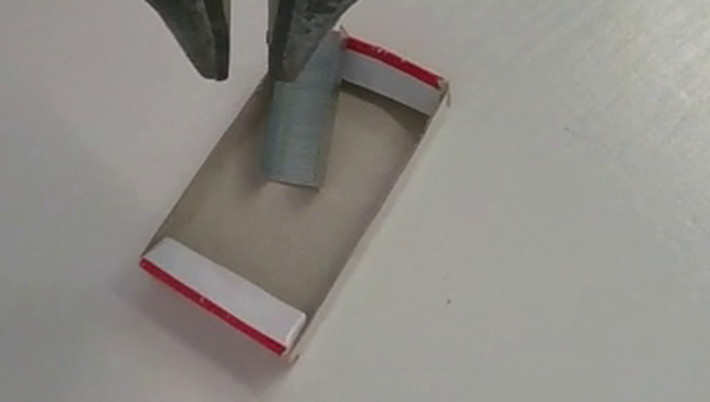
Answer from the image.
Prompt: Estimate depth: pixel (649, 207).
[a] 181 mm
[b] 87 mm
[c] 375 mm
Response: [a]

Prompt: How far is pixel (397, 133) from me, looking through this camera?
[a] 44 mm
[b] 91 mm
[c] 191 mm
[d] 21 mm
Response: [c]

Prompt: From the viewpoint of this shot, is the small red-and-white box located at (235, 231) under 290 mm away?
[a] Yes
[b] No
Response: [a]

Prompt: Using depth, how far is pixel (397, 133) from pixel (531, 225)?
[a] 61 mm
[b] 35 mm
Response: [b]

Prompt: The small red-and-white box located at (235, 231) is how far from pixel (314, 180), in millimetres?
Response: 21 mm

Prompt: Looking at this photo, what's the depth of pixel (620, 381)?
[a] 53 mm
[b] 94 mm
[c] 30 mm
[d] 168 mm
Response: [d]

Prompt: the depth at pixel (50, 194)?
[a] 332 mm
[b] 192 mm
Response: [b]

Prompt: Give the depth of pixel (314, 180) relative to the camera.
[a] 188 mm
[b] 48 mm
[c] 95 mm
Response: [a]

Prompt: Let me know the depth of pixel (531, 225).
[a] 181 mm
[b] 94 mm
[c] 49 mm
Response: [a]

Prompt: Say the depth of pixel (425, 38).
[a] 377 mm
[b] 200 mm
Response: [b]

